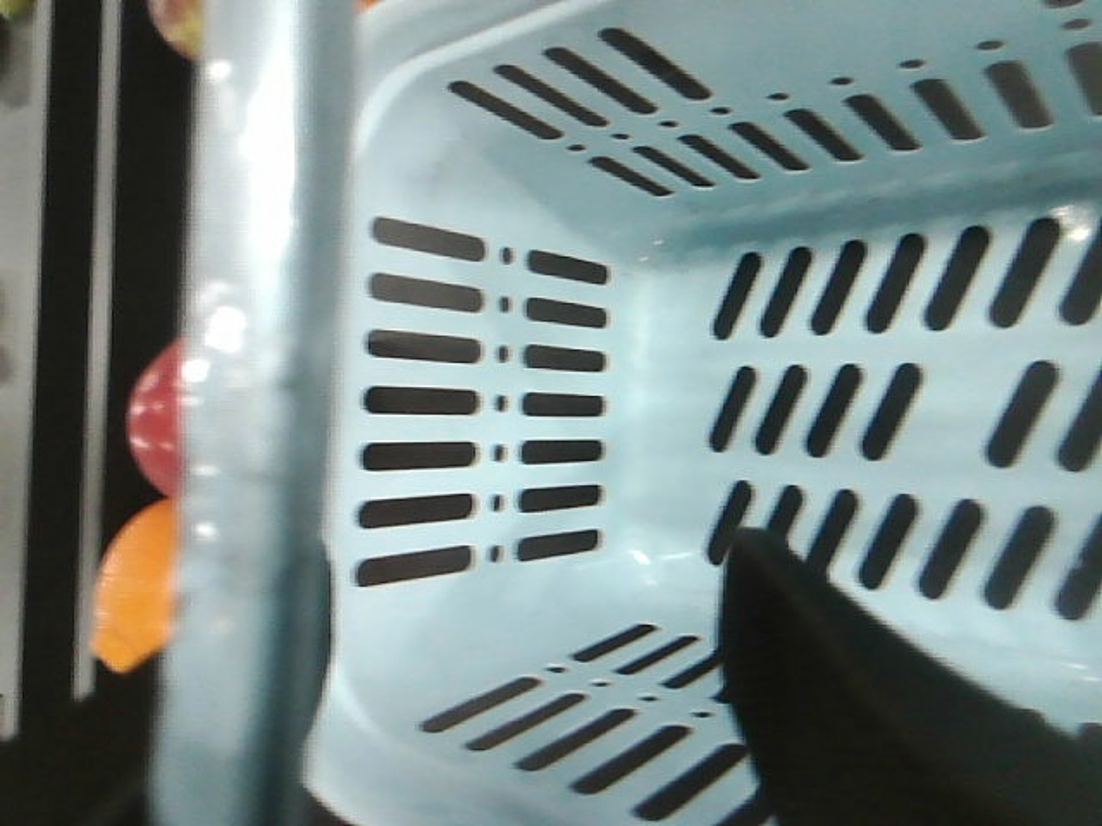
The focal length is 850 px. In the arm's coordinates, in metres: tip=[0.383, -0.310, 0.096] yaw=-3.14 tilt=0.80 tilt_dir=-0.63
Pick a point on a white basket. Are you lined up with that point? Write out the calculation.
White basket: pixel (755, 262)
Spot straight below the gripper: (532, 586)
Offset right in the image ≈ -0.045 m, ignoring height (the point only appears right of the landing spot because of the viewpoint)
Offset up in the image ≈ 0.079 m
Image right, in the arm's axes = (cos(yaw), sin(yaw)) = (cos(-3.14), sin(-3.14)) = (-1.000, -0.002)
Image up, in the arm's axes = (-sin(yaw), cos(yaw)) = (0.002, -1.000)
Move = offset right × image right + offset up × image up = -0.045 × (-1.000, -0.002) + 0.079 × (0.002, -1.000) = (0.045, -0.079) m
Goal = tip + move = (0.383, -0.310) + (0.045, -0.079) = (0.428, -0.389) m
Length of the move = √(0.045² + (-0.079)²) = 0.091 m
Lined up (within 0.02 m)? 0.091 ≥ 0.02, so no
